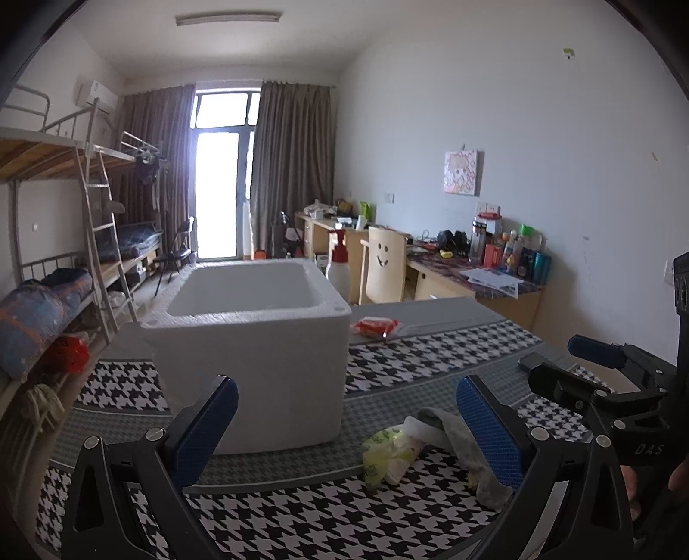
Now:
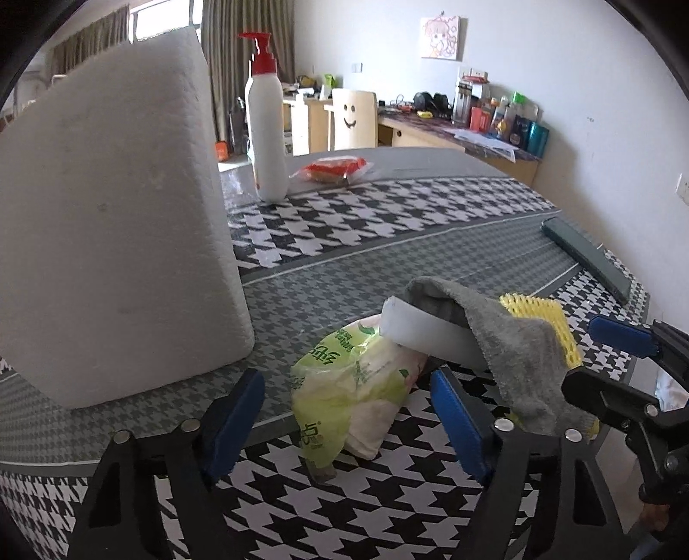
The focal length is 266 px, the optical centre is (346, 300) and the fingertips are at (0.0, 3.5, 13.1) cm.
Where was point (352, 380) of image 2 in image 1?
[390, 449]
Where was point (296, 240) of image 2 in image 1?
[355, 380]
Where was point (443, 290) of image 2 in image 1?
[434, 413]
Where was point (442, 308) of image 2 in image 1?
[433, 421]
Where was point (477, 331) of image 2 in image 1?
[447, 430]
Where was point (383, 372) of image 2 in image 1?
[403, 448]
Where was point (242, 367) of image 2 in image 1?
[330, 445]
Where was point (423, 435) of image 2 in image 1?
[420, 479]
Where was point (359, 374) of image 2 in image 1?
[393, 447]
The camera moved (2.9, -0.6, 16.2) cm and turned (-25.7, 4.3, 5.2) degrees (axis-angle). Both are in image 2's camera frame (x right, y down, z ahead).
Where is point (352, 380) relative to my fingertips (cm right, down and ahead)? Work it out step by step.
Match in image 1: (390, 449)
Lens distortion: too large to triangulate
Depth by eye ≈ 10.8 cm
Right of the camera ≈ 0.2 cm
Down from the camera ≈ 3.4 cm
Offset = (right, down, depth) − fingertips = (0.2, 3.4, 10.8) − (0.0, 3.5, 13.1) = (0.2, -0.1, -2.3) cm
If I closed now, would that point be between the fingertips? yes
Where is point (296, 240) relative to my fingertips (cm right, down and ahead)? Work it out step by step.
Match in image 1: (355, 380)
Lens distortion: small
Without the rotation = (355, 380) rotated by (25.7, -4.3, -5.2) degrees = (336, 258)
Parallax in x = 336 − 296 = 40 px
Pixels from centre = 336 − 346 = -10 px
Depth = (focal length × move right − pixels from centre × move ahead) ÷ parallax = (266 × 2.9 − (-10) × 16.2) ÷ 40 = (771.4 − (-162)) ÷ 40 = 933.4 ÷ 40 = 23.3 cm
Right of the camera ≈ -4.5 cm
Down from the camera ≈ -5.4 cm
Offset = (right, down, depth) − fingertips = (-4.5, -5.4, 23.3) − (0.0, 3.5, 13.1) = (-4.5, -8.9, 10.2) cm
If I closed now, would that point be between the fingertips? no
